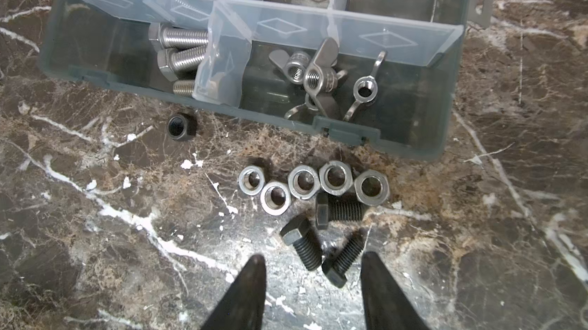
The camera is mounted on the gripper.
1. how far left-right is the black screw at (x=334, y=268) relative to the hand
0.015 metres right.
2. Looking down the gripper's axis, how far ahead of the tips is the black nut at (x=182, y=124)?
0.127 metres.
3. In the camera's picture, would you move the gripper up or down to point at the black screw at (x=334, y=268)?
Down.
